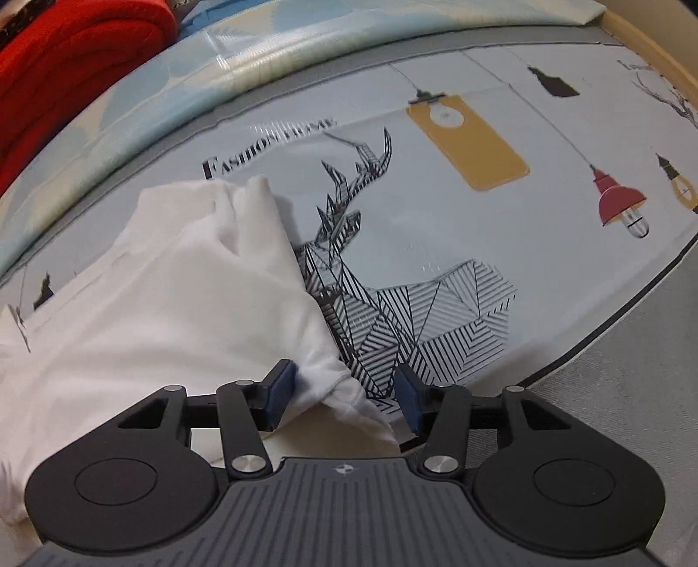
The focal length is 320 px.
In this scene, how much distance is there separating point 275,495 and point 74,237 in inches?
14.02

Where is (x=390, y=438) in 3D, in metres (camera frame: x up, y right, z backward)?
(-0.064, 0.019, -0.134)

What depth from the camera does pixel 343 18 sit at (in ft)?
1.07

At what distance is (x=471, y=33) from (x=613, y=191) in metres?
0.28

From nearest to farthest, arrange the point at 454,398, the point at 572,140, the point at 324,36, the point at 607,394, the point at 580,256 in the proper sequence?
1. the point at 454,398
2. the point at 607,394
3. the point at 580,256
4. the point at 572,140
5. the point at 324,36

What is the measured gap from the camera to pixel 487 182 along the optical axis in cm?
20.6

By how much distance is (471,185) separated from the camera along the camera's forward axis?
0.21 metres

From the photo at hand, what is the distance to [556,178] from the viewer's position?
20.1cm

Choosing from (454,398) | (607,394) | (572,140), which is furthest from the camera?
(572,140)

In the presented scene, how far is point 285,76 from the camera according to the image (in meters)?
0.29

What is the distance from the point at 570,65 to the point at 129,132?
21.58 inches

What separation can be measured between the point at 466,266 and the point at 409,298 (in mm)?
40

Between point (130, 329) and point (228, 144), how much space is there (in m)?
0.18

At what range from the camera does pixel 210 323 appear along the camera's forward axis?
15.7 cm

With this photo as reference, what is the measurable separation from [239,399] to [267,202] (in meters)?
0.15

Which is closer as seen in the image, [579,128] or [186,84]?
[579,128]

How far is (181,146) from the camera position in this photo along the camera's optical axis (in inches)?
10.56

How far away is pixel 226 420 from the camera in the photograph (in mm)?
73

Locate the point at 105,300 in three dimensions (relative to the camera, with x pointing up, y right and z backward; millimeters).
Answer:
(-6, -189, -204)

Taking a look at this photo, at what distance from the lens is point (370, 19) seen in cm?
31.2

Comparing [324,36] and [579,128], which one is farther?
[324,36]

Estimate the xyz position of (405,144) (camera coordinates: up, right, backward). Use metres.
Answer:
(0.113, 0.044, -0.228)

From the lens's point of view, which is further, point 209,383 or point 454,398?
point 209,383
